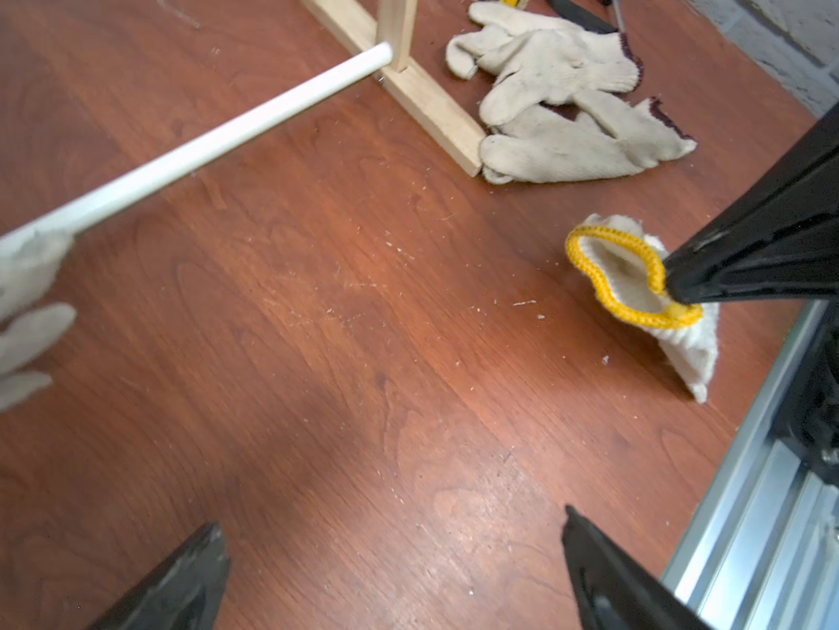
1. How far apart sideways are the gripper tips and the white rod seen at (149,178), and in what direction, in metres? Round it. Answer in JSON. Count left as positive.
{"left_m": 0.15}
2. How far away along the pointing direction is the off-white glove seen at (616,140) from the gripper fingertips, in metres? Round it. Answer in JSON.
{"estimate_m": 0.28}
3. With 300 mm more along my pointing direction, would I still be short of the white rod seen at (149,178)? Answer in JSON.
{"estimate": false}
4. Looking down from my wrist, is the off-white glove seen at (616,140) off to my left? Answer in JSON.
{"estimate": false}
